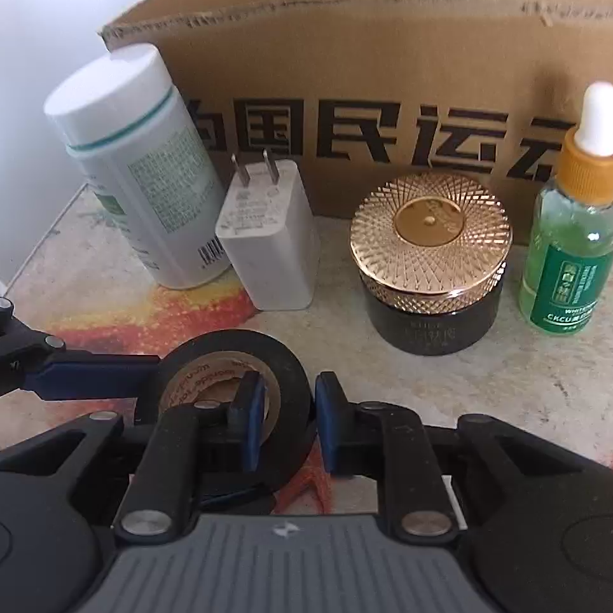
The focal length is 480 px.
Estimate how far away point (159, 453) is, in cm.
7.6
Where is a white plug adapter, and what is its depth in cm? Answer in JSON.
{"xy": [267, 232], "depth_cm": 17.0}
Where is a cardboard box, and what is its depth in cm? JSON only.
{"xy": [373, 48], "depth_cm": 14.7}
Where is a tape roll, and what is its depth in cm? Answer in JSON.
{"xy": [207, 367], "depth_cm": 15.4}
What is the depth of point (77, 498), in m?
0.061
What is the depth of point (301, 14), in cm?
14.7
